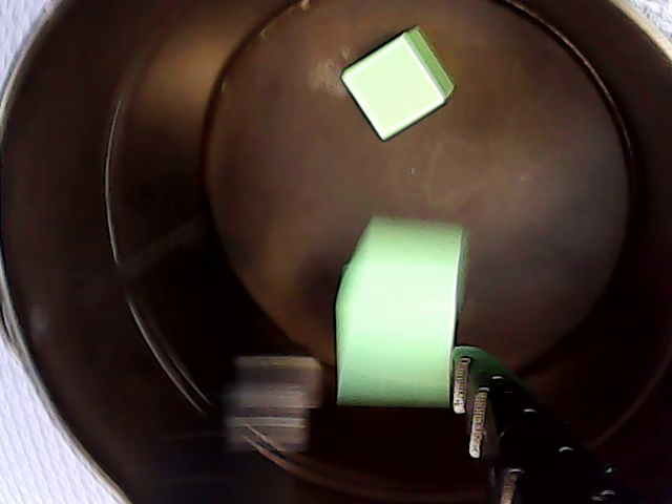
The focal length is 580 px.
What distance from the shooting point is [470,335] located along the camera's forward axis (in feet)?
0.660

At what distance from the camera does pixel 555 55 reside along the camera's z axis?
155 mm

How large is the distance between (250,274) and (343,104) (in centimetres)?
7.0

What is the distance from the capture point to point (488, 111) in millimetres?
169

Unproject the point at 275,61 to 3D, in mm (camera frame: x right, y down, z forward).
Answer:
(-34, -62, 179)

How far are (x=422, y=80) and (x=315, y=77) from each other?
36 mm

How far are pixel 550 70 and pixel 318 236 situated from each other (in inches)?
3.86

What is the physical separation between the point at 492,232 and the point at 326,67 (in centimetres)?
7.6

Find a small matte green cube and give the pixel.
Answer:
[399, 312]

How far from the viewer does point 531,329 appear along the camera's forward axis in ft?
0.639

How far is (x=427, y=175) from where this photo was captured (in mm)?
184

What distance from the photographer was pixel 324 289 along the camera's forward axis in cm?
21.0

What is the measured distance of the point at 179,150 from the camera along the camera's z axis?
18.2 centimetres

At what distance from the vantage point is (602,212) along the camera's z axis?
0.171m

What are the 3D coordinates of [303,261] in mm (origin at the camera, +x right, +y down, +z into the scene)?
(-27, 5, 207)
